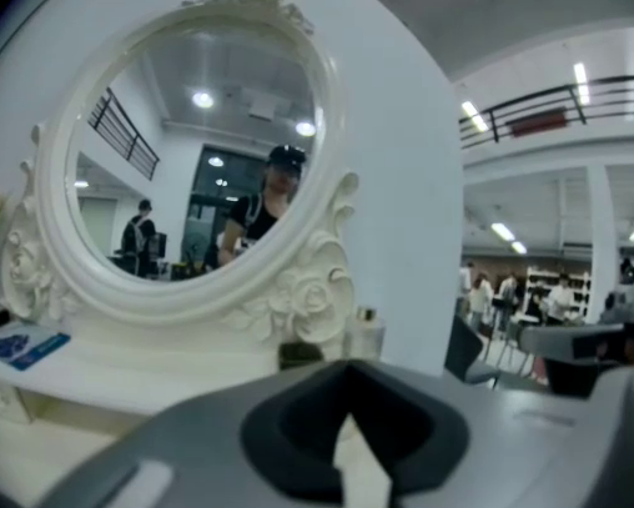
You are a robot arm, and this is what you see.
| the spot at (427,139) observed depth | 0.53 m |
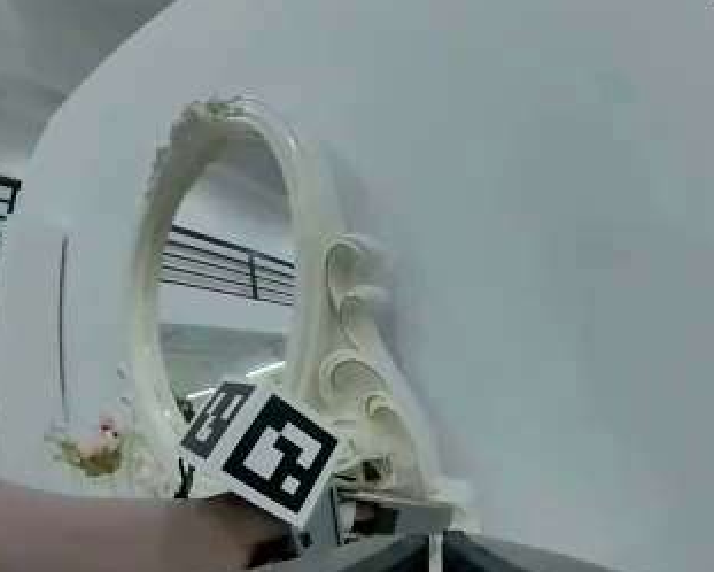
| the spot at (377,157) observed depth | 0.49 m |
